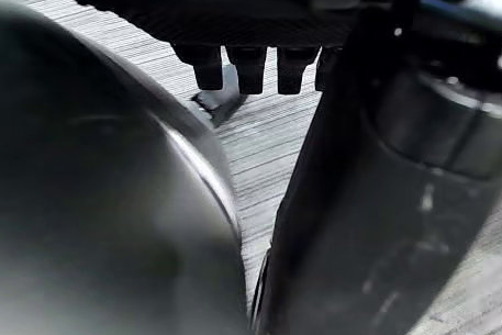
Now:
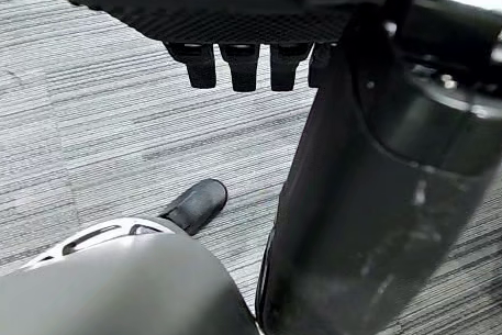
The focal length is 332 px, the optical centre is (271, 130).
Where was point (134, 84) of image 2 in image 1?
out of view
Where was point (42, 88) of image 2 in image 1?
hidden
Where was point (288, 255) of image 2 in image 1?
on the gripper
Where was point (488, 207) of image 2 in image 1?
out of view
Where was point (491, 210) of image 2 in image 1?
out of view
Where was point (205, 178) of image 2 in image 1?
hidden
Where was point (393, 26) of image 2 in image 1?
on the gripper
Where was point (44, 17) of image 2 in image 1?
out of view
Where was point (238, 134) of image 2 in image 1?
hidden
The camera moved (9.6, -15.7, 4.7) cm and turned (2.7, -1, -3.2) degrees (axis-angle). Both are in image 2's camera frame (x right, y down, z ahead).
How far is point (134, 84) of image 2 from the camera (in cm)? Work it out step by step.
Same point in image 1: out of view, so can't triangulate
Depth by eye: about 61.3 cm
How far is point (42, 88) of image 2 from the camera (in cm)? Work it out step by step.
Same point in image 1: hidden, so can't triangulate
Depth by eye: about 58.9 cm
